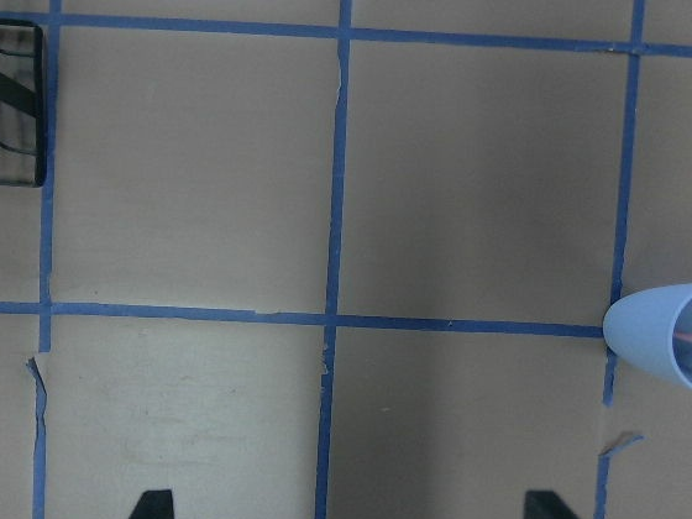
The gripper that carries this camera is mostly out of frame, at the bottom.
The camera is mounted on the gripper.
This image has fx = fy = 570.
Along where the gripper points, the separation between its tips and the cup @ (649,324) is 0.247m.
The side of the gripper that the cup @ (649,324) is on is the right.
